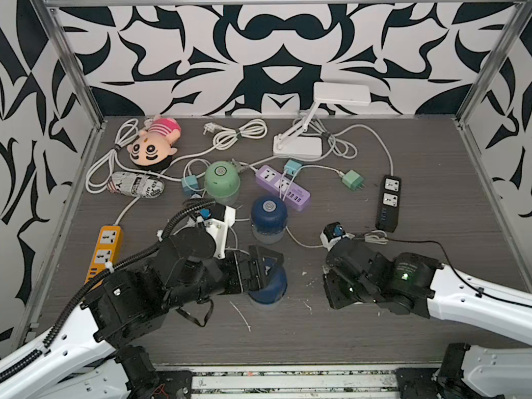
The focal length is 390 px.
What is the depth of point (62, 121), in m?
1.07
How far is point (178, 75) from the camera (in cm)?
113.7
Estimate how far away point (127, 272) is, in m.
0.53
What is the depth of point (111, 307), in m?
0.48
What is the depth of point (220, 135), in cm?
113.6
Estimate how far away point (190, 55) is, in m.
1.09
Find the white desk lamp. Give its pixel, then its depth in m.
(290, 142), 1.109 m
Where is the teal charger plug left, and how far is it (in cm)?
(189, 182), 102.5 cm
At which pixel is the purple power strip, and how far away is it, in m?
(290, 191), 1.013 m
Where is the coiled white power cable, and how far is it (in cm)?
(255, 129), 115.6 cm
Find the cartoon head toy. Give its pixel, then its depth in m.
(157, 141), 1.050 m
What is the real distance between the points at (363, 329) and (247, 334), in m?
0.25
